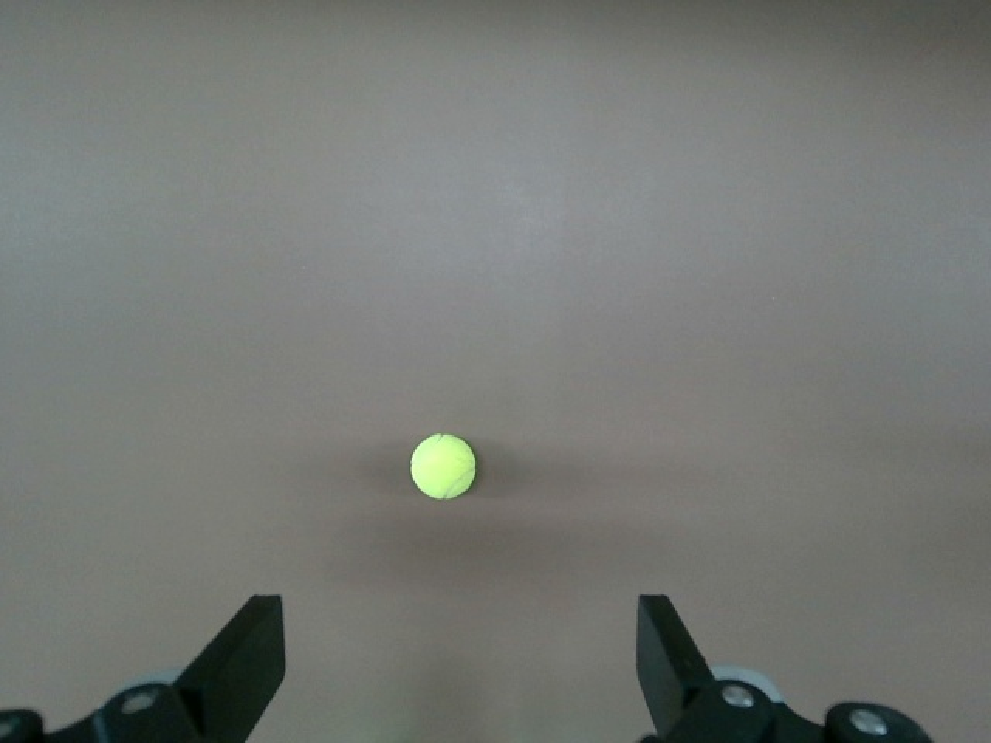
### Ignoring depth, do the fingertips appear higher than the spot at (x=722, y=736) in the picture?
Yes.

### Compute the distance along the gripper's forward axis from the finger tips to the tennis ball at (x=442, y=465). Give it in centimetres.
42.8 cm ahead.

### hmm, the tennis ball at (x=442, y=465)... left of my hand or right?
Confirmed: left.

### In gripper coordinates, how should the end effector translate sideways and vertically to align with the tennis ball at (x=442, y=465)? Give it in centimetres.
The gripper should go 4.8 cm to the left and 6.2 cm down.

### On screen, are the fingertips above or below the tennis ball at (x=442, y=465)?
The fingertips appear below the tennis ball at (x=442, y=465) in the picture.

